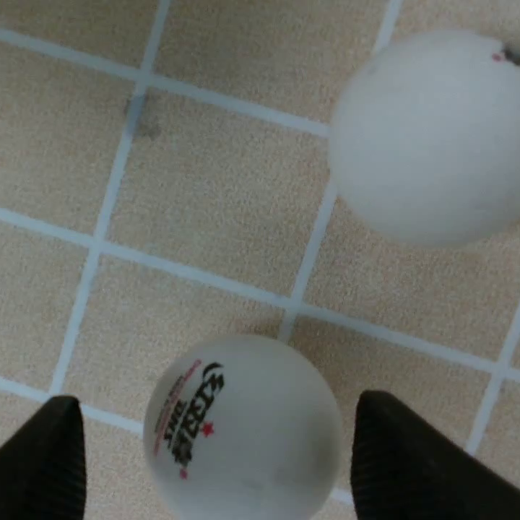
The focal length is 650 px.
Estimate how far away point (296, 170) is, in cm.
14.8
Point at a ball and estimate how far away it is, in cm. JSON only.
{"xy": [444, 143], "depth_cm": 10.8}
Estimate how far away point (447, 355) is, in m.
0.149
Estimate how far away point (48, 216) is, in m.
0.154
